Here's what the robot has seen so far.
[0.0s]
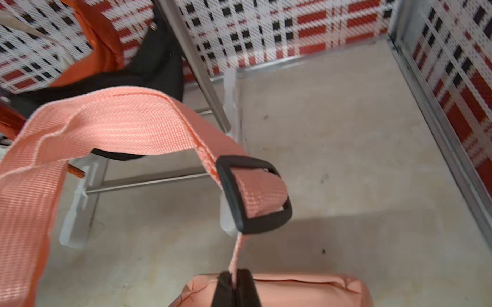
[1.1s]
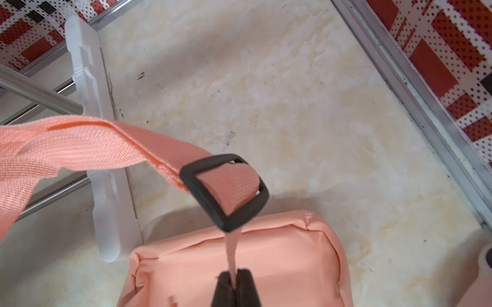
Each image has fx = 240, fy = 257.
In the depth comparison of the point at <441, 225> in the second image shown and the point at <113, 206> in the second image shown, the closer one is the point at <441, 225> in the second image shown.
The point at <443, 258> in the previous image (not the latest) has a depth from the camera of 369mm.
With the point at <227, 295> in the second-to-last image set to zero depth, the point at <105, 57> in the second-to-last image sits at 291mm.
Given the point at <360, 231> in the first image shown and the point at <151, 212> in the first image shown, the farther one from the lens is the point at <151, 212> in the first image shown.
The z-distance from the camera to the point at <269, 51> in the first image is 667mm.
